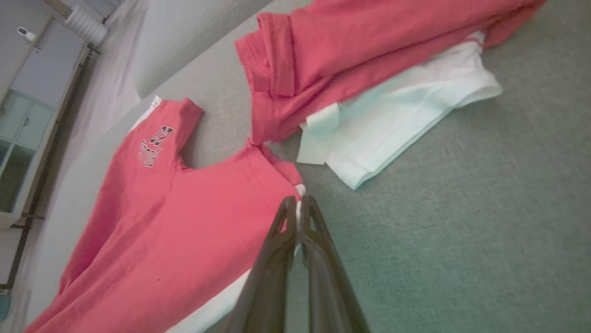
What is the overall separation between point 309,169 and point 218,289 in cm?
11.9

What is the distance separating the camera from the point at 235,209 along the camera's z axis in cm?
18.5

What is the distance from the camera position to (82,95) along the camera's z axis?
2206 mm

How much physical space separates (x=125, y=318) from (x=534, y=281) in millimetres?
290

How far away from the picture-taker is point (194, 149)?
0.29 metres

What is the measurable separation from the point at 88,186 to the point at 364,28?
0.55 meters

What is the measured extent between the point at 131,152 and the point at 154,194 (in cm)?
10.7

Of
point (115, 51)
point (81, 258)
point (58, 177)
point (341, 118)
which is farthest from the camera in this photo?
point (115, 51)

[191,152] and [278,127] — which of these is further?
[191,152]

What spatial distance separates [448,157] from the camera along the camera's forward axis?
158mm

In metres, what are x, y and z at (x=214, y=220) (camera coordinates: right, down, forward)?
(-0.069, 0.030, 0.192)

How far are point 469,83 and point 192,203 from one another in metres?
0.24

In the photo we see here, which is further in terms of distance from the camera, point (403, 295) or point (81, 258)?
point (81, 258)

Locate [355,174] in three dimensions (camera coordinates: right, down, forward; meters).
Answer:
(0.046, -0.009, 0.178)

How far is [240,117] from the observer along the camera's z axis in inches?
10.39

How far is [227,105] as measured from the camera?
0.28 m

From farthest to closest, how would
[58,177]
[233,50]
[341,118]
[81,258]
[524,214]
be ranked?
[58,177]
[233,50]
[81,258]
[341,118]
[524,214]

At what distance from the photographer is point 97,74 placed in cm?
217.8

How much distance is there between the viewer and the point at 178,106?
285 millimetres

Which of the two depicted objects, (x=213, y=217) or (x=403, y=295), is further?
(x=213, y=217)

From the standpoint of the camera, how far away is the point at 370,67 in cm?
17.1

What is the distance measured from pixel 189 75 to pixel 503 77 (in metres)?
0.41

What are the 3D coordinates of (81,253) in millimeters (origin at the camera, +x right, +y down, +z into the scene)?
(-267, 85, 272)
